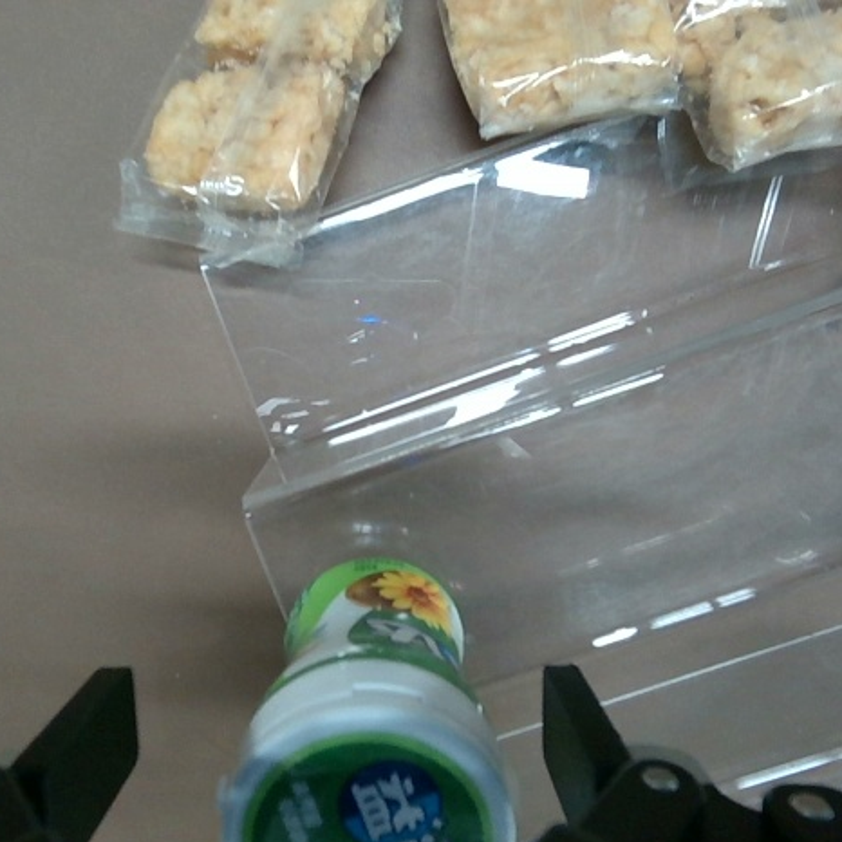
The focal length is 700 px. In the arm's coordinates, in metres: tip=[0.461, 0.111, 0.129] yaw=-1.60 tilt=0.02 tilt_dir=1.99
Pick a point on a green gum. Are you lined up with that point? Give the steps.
Green gum: pixel (365, 777)
Where the gripper would land: (345, 673)
Error right in the image ≈ 0.006 m
Error up in the image ≈ -0.003 m
Image right, in the arm's axes = (cos(yaw), sin(yaw)) = (cos(-1.60), sin(-1.60)) = (-0.029, -1.000)
Image up, in the arm's axes = (-sin(yaw), cos(yaw)) = (1.000, -0.029)
Move = error right × image right + error up × image up = 0.006 × (-0.029, -1.000) + (-0.003) × (1.000, -0.029) = (-0.003, -0.006) m
New position = tip + move = (0.461, 0.111) + (-0.003, -0.006) = (0.458, 0.105) m
Length of the move = √((-0.003)² + (-0.006)²) = 0.007 m
Lined up (within 0.02 m)? 0.007 < 0.02, so yes
